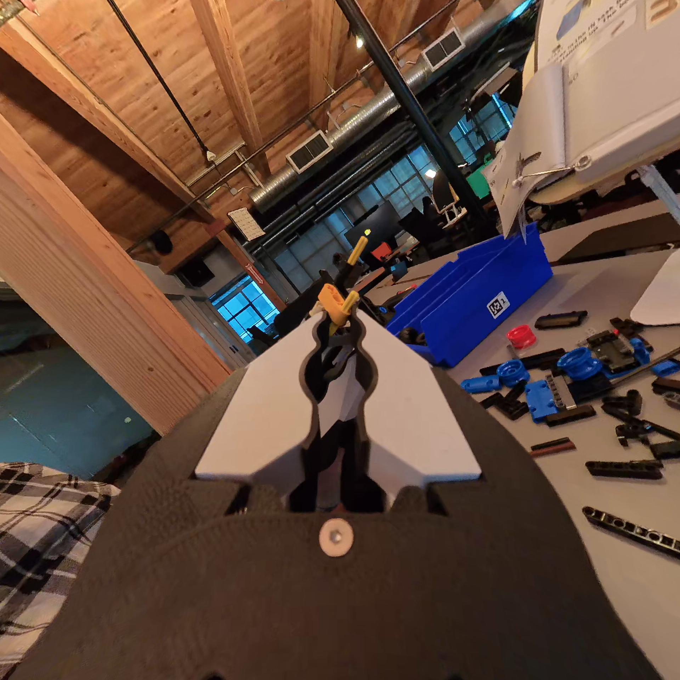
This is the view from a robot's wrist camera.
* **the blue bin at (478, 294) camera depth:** 47 centimeters
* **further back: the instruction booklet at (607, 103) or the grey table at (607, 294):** the grey table
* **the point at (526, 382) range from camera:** 33 centimeters
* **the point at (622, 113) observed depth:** 25 centimeters
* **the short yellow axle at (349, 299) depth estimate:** 14 centimeters
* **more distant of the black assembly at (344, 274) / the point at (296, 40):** the point at (296, 40)
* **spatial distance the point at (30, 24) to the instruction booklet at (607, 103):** 328 centimeters
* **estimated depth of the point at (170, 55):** 257 centimeters
